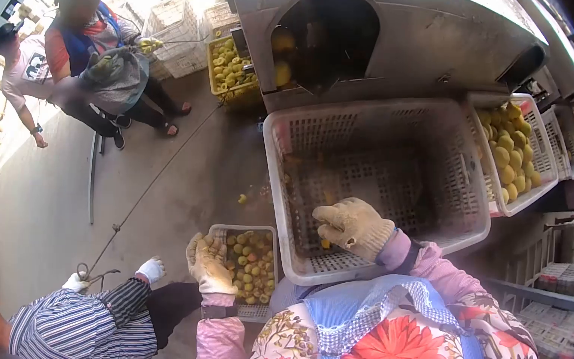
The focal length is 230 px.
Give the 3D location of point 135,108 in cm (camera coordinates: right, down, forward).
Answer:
(-121.8, -61.4, 154.4)

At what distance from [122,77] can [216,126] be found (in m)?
0.76

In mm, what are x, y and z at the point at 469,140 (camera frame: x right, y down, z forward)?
(489, -112, 467)

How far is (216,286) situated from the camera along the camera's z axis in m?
0.36

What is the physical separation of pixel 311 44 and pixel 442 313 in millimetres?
496

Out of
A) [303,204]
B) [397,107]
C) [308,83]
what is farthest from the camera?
[303,204]

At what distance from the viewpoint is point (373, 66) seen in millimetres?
410

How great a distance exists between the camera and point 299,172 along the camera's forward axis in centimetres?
72.8

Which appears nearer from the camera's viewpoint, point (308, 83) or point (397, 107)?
point (308, 83)

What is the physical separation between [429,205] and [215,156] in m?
1.34

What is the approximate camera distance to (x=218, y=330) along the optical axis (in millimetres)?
316

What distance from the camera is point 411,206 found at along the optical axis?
686 millimetres

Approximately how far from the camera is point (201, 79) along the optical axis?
177.0 centimetres

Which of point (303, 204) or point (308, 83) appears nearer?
point (308, 83)

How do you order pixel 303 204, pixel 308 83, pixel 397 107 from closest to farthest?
pixel 308 83
pixel 397 107
pixel 303 204

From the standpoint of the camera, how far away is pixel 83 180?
5.023 feet

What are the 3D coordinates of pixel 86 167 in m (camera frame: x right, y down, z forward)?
(-1.886, -0.161, 1.582)

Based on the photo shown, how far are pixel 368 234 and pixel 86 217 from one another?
2.24 meters

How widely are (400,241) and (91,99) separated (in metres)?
1.46

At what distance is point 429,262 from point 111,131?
224.1 centimetres

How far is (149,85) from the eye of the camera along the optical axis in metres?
1.38

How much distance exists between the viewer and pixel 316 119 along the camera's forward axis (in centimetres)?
51.9
